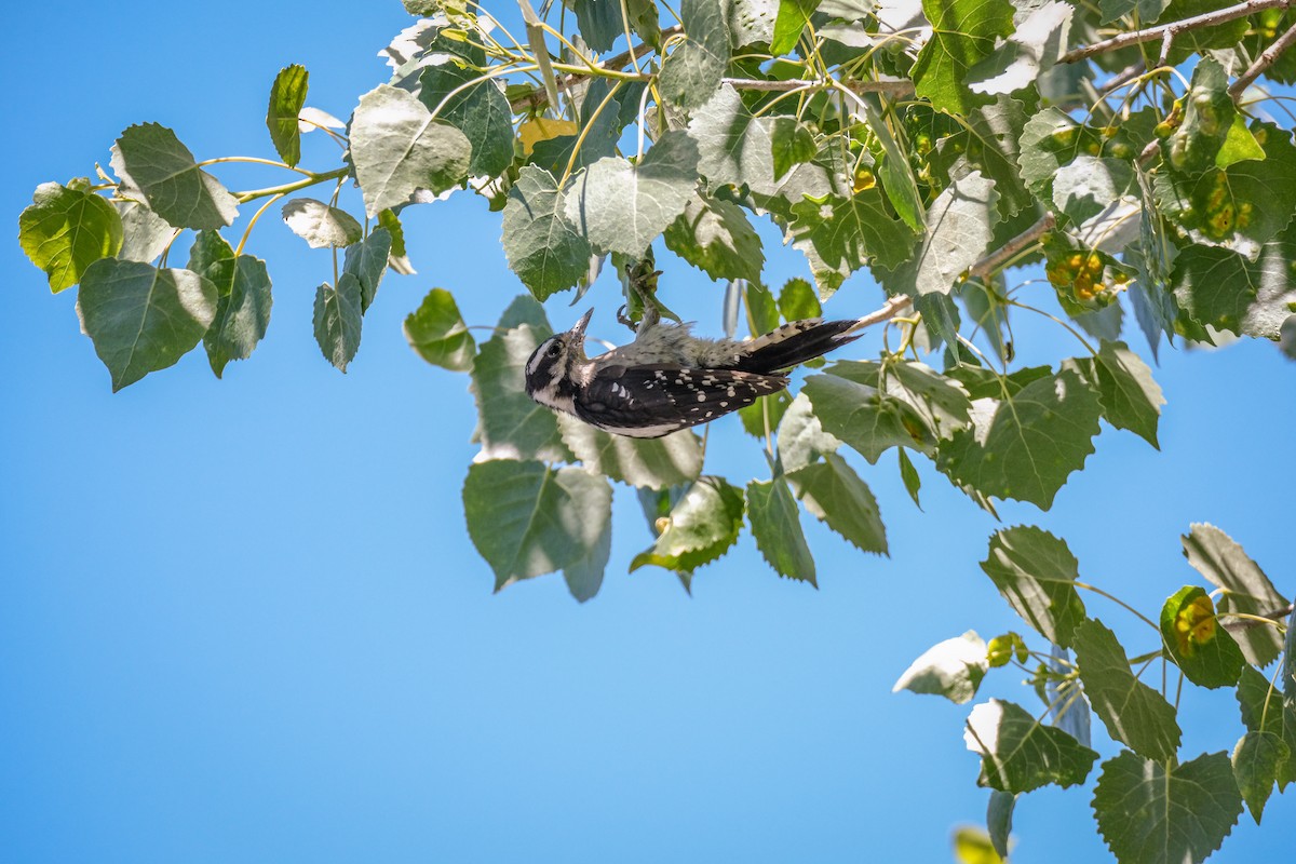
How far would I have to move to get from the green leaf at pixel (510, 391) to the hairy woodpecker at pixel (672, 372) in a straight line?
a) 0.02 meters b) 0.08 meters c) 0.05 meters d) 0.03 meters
b
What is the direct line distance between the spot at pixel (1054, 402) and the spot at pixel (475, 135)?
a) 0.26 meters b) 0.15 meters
a
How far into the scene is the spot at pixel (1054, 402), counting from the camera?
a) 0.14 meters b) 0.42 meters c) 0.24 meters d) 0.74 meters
d
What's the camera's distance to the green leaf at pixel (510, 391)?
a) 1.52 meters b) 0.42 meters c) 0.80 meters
c
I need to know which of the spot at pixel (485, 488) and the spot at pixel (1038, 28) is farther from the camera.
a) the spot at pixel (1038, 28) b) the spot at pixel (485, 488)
b
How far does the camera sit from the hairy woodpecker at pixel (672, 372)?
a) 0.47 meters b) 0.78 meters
b
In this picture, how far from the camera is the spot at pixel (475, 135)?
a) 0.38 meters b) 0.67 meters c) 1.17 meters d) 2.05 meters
b
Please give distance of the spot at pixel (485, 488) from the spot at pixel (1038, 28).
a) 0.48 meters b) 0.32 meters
b
